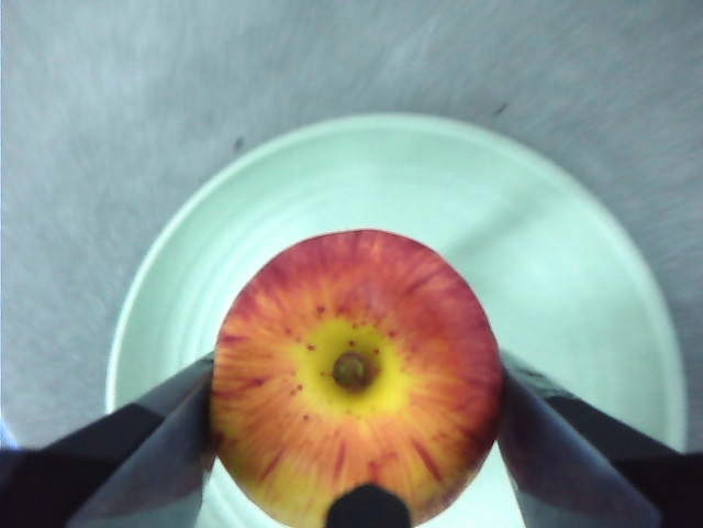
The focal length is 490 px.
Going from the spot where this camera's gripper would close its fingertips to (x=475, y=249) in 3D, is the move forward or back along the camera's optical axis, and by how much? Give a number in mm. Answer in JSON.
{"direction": "forward", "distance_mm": 74}

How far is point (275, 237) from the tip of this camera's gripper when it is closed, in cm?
9.8

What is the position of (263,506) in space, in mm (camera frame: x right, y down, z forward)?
(-19, 47, 96)

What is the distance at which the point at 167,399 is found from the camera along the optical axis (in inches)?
3.83

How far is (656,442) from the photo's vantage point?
0.283 ft

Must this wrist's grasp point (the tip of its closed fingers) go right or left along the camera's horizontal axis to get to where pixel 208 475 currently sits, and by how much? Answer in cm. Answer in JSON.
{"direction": "left", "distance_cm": 3.4}

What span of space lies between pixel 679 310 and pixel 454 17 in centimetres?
16.3

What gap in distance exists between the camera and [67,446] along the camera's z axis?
8.1cm

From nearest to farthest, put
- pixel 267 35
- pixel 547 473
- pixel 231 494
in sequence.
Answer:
pixel 547 473 < pixel 231 494 < pixel 267 35

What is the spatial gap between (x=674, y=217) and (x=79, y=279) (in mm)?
254

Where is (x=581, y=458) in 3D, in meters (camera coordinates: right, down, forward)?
(0.039, 0.034, 0.087)

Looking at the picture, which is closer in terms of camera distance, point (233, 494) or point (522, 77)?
point (233, 494)

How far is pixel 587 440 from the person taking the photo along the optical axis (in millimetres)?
86

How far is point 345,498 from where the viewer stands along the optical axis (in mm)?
65

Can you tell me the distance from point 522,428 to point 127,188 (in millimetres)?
198

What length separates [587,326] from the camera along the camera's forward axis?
0.645 ft

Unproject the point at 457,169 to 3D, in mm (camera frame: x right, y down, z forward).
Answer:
(43, -41, 217)

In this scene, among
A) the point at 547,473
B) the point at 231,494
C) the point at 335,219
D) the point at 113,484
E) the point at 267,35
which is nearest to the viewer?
the point at 113,484

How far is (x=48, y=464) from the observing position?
6.2 cm

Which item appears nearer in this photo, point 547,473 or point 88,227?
point 547,473

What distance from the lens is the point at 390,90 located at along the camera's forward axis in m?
0.23

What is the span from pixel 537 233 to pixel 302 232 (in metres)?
0.10

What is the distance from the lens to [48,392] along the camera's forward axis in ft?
0.68

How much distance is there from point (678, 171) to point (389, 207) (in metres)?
0.12

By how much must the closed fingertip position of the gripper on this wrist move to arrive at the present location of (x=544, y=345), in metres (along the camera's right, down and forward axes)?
(0.073, 0.007, 0.062)

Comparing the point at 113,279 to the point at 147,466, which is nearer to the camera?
the point at 147,466
